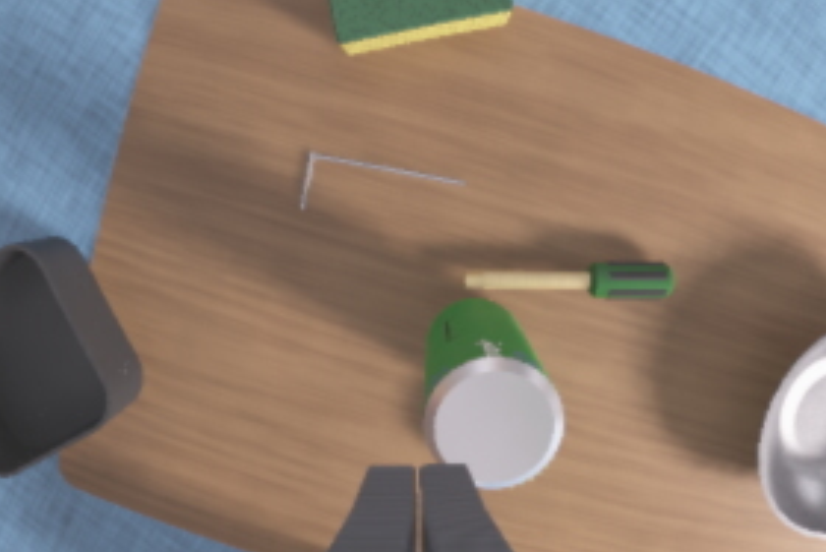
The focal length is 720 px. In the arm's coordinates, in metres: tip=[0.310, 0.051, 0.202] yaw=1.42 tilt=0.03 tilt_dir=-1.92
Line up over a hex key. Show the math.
Hex key: at (370, 166)
Going straight down, the gripper lands at: (426, 290)
Gap right in the picture ≈ -0.029 m
Gap up in the picture ≈ 0.067 m
Picture right, in the arm's axes = (cos(yaw), sin(yaw)) = (cos(1.42), sin(1.42)) = (0.150, 0.989)
Picture up, in the arm's axes = (-sin(yaw), cos(yaw)) = (-0.989, 0.150)
Move = gap right × picture right + gap up × picture up = -0.029 × (0.150, 0.989) + 0.067 × (-0.989, 0.150) = (-0.071, -0.019) m
Goal = tip + move = (0.310, 0.051) + (-0.071, -0.019) = (0.239, 0.032) m
Length of the move = √((-0.071)² + (-0.019)²) = 0.073 m
Already lined up (within 0.02 m)? 0.073 ≥ 0.02, so no
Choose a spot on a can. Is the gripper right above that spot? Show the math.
Can: at (488, 397)
Going straight down, the gripper lands at: (426, 290)
Gap right in the picture ≈ 0.023 m
Gap up in the picture ≈ -0.018 m
Picture right, in the arm's axes = (cos(yaw), sin(yaw)) = (cos(1.42), sin(1.42)) = (0.150, 0.989)
Picture up, in the arm's axes = (-sin(yaw), cos(yaw)) = (-0.989, 0.150)
Move = gap right × picture right + gap up × picture up = 0.023 × (0.150, 0.989) + (-0.018) × (-0.989, 0.150) = (0.021, 0.020) m
Goal = tip + move = (0.310, 0.051) + (0.021, 0.020) = (0.331, 0.071) m
Length of the move = √(0.021² + 0.020²) = 0.029 m
Lined up (within 0.02 m)? 0.029 ≥ 0.02, so no
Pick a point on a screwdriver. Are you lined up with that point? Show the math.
Screwdriver: at (591, 278)
Going straight down, the gripper lands at: (426, 290)
Gap right in the picture ≈ 0.087 m
Gap up in the picture ≈ 0.007 m
Picture right, in the arm's axes = (cos(yaw), sin(yaw)) = (cos(1.42), sin(1.42)) = (0.150, 0.989)
Picture up, in the arm's axes = (-sin(yaw), cos(yaw)) = (-0.989, 0.150)
Move = gap right × picture right + gap up × picture up = 0.087 × (0.150, 0.989) + 0.007 × (-0.989, 0.150) = (0.006, 0.087) m
Goal = tip + move = (0.310, 0.051) + (0.006, 0.087) = (0.316, 0.138) m
Length of the move = √(0.006² + 0.087²) = 0.087 m
Lined up (within 0.02 m)? 0.087 ≥ 0.02, so no
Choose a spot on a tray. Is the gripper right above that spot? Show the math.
Tray: at (25, 355)
Going straight down, the gripper lands at: (426, 290)
Gap right in the picture ≈ -0.249 m
Gap up in the picture ≈ -0.039 m
Picture right, in the arm's axes = (cos(yaw), sin(yaw)) = (cos(1.42), sin(1.42)) = (0.150, 0.989)
Picture up, in the arm's axes = (-sin(yaw), cos(yaw)) = (-0.989, 0.150)
Move = gap right × picture right + gap up × picture up = -0.249 × (0.150, 0.989) + (-0.039) × (-0.989, 0.150) = (0.001, -0.252) m
Goal = tip + move = (0.310, 0.051) + (0.001, -0.252) = (0.311, -0.201) m
Length of the move = √(0.001² + (-0.252)²) = 0.252 m
Lined up (within 0.02 m)? 0.252 ≥ 0.02, so no
